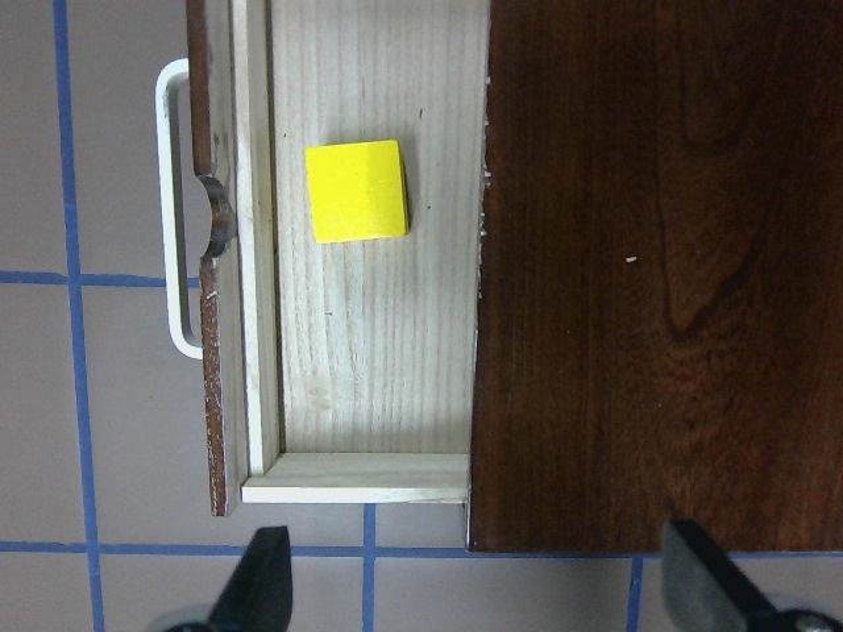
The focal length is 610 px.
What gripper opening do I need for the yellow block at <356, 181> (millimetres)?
49 millimetres

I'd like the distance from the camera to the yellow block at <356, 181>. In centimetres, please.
32.0 centimetres

